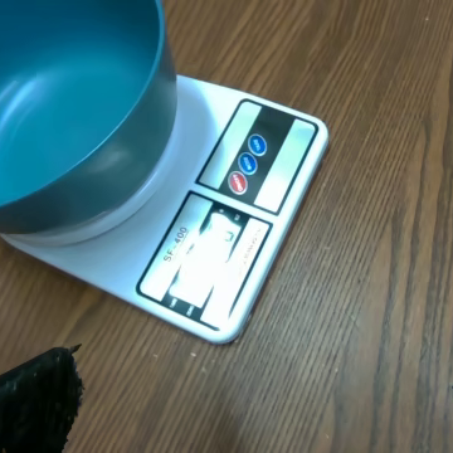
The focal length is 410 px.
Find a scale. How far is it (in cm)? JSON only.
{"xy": [179, 252], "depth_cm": 23.5}
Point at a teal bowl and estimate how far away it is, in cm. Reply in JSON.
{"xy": [28, 88], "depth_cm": 27.2}
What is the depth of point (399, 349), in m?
0.22
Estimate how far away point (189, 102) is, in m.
0.27
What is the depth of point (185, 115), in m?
0.27
